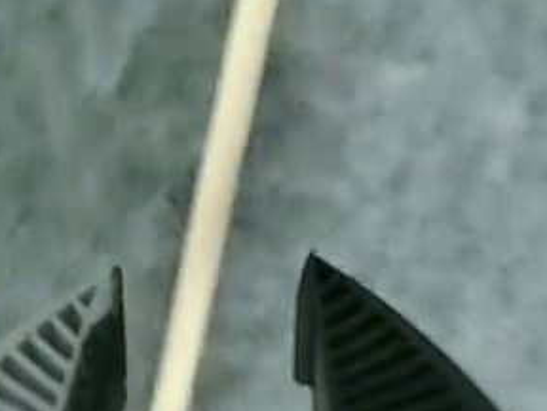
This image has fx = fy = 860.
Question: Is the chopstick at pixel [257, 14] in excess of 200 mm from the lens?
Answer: no

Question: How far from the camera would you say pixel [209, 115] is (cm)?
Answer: 12.5 cm

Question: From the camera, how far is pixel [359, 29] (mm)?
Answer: 118 mm

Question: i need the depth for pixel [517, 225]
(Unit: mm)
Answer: 131 mm

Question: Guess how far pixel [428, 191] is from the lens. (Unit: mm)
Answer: 129 mm

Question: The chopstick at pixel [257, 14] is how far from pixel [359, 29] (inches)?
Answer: 0.6 in

